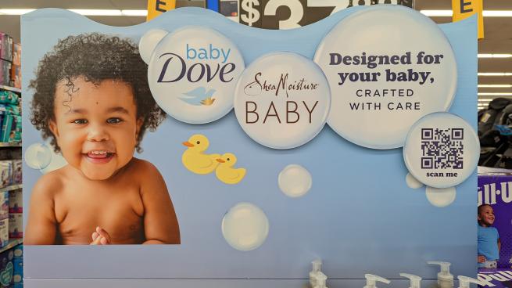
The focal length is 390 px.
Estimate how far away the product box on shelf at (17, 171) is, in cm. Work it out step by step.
Edge pixels: (17, 159), (17, 183)
Actual size: about 20.4 cm
Size in pixels = 183 - 159 = 24 px
Depth = focal length * actual size / size in pixels = 390 * 20.4 / 24 = 331.5 cm
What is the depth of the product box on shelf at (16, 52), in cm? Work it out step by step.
Edge pixels: (17, 42), (16, 65)
Actual size: about 19.8 cm
Size in pixels = sqrt((17 - 16)^2 + (65 - 42)^2) = 23 px
Depth = focal length * actual size / size in pixels = 390 * 19.8 / 23 = 335.7 cm
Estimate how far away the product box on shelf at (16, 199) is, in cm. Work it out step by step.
Edge pixels: (15, 189), (16, 213)
Actual size: about 19.6 cm
Size in pixels = sqrt((16 - 15)^2 + (213 - 189)^2) = 24 px
Depth = focal length * actual size / size in pixels = 390 * 19.6 / 24 = 318.5 cm
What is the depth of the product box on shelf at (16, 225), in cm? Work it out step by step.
Edge pixels: (15, 213), (15, 238)
Actual size: about 21.2 cm
Size in pixels = 238 - 213 = 25 px
Depth = focal length * actual size / size in pixels = 390 * 21.2 / 25 = 330.7 cm
